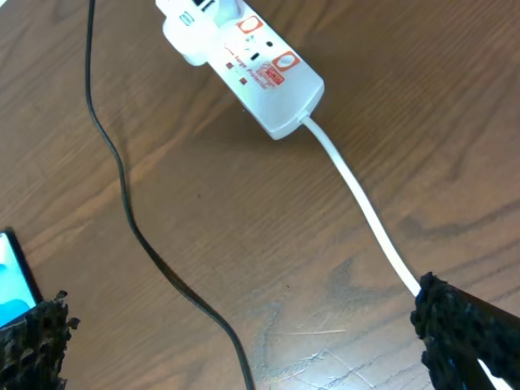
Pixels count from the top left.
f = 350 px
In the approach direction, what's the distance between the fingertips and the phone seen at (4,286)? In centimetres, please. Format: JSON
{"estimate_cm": 24}
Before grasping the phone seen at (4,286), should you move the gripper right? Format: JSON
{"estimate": false}
